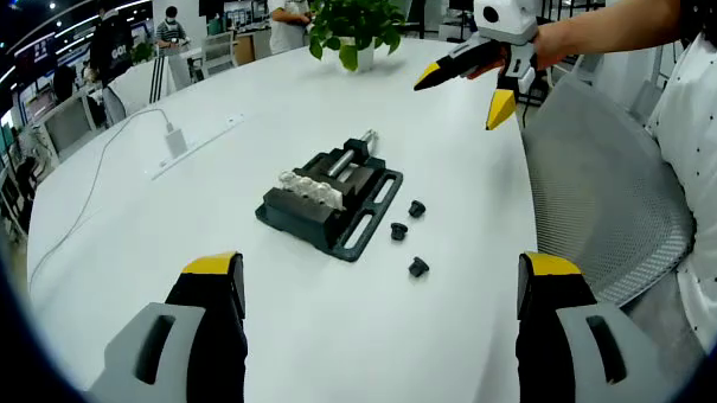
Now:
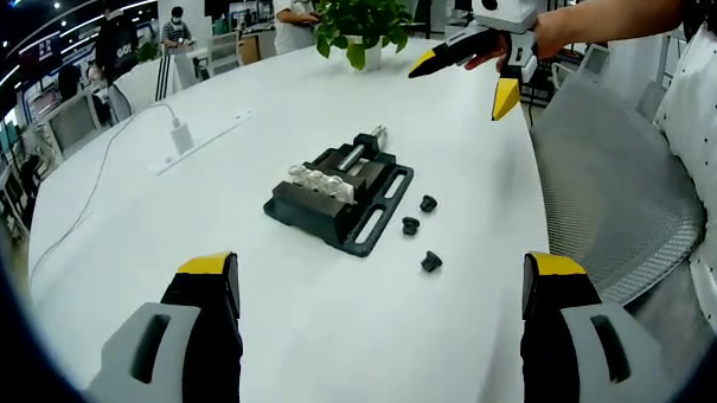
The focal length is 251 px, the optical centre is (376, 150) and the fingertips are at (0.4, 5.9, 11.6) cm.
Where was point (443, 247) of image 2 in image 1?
[430, 252]
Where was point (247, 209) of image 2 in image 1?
[241, 213]
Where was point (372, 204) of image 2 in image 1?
[361, 209]
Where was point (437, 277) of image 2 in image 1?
[424, 282]
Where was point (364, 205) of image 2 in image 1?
[353, 210]
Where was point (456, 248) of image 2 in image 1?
[444, 253]
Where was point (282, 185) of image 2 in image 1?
[273, 191]
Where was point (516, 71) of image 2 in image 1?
[512, 83]
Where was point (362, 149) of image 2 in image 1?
[351, 154]
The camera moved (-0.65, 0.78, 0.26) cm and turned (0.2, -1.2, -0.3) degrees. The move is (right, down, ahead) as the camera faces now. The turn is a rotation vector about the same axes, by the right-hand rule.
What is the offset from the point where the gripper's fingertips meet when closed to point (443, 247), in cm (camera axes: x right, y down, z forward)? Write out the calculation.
Match in image 1: (430, 252)
Lens distortion: small
Corrected for the turn = (430, 252) rotated by (-0.2, 1.2, 0.3) degrees = (435, 254)
Shift in x = 435 - 443 = -8 px, too small to triangulate
Depth by eye ≈ 23.6 cm
Right of the camera ≈ 6.9 cm
Down from the camera ≈ 9.8 cm
Offset = (right, down, depth) - fingertips = (6.9, 9.8, 23.6) - (0.4, 5.9, 11.6) = (6.5, 3.9, 12.0) cm
Would the fingertips close on that exact spot? no
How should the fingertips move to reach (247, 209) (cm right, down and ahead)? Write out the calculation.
Match in image 1: (241, 213)
Lens distortion: too large to triangulate
Depth by eye ≈ 27.6 cm
Right of the camera ≈ -16.1 cm
Down from the camera ≈ 7.3 cm
Offset = (right, down, depth) - fingertips = (-16.1, 7.3, 27.6) - (0.4, 5.9, 11.6) = (-16.5, 1.4, 16.0) cm
Would the fingertips close on that exact spot? no
